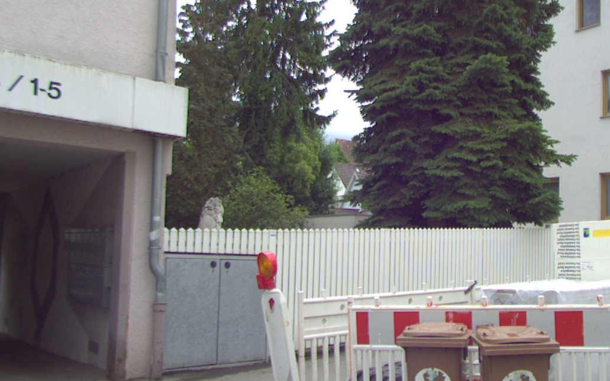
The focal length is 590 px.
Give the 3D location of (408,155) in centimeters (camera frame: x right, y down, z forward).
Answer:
(199, -64, 1106)

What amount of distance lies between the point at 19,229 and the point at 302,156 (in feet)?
63.5

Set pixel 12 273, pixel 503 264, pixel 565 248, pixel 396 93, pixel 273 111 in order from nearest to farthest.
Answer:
pixel 565 248 → pixel 503 264 → pixel 396 93 → pixel 12 273 → pixel 273 111

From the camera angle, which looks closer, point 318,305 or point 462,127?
point 318,305

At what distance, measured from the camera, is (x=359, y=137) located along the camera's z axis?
13246 mm

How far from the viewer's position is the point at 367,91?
11402 mm

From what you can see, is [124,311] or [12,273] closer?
[124,311]

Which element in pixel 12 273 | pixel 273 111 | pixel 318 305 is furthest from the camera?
pixel 273 111

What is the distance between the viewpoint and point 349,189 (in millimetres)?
13114

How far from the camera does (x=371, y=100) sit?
1130 cm

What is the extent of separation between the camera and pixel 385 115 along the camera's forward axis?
11.9 metres

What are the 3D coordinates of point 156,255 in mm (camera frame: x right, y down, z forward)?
(-1526, 660, 6311)

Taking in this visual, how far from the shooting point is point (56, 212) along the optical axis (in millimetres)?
9576

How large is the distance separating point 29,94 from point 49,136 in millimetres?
484

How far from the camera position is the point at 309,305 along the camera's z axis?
7.63 meters

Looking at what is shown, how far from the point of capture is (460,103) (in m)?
10.9

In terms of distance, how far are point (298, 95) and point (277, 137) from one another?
2.48m

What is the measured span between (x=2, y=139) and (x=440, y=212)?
697cm

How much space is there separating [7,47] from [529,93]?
900 cm

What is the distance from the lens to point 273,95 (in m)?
30.7

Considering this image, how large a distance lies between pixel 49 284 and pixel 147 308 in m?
4.01

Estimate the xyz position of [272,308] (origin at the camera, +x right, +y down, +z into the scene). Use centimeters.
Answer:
(-38, 139, 720)

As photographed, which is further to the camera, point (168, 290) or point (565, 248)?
point (168, 290)
